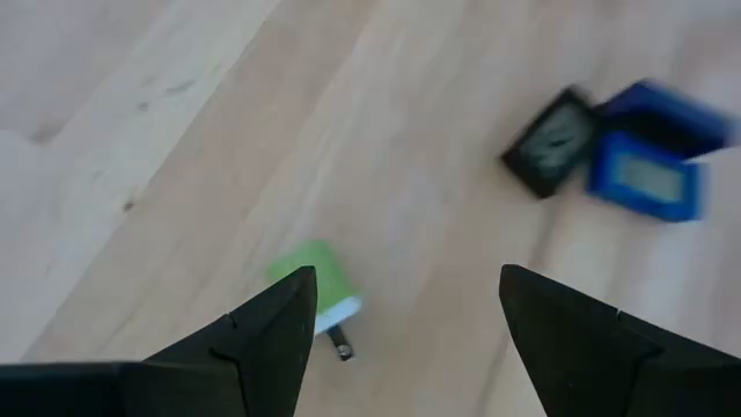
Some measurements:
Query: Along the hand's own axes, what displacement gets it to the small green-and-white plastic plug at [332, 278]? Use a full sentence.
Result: Using the gripper's own axes, the move from the fingertips to the small green-and-white plastic plug at [332, 278] is 2.6 centimeters left, 2.0 centimeters down and 3.4 centimeters forward.
